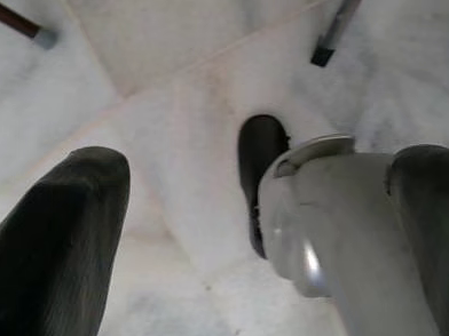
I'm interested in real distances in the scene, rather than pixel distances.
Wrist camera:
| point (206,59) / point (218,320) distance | 14 inches |
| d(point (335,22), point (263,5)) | 4 inches |
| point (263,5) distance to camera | 24 inches |
